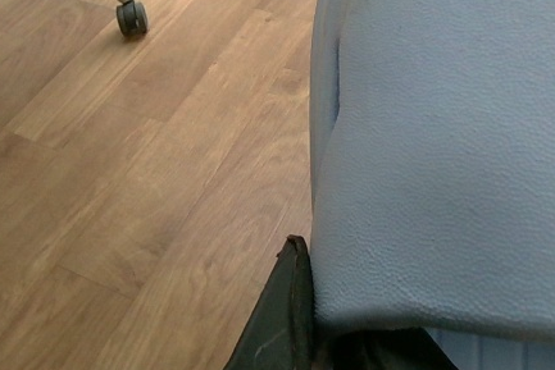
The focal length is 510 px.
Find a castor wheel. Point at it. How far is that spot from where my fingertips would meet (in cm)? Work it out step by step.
Where the fingertips would meet: at (313, 251), depth ≈ 10.2 cm
Castor wheel: at (131, 14), depth ≈ 82.2 cm
Forward = object depth - fingertip depth = 82.2 - 10.2 = 72.0 cm
Right of the fingertips ≈ -22.9 cm
Down from the fingertips ≈ -23.0 cm
Total distance = sqrt(forward^2 + right^2 + down^2) = sqrt(72.0^2 + (-22.9)^2 + (-23.0)^2) = 79.0 cm
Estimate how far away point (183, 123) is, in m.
0.720
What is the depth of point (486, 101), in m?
0.073
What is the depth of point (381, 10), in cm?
9.2
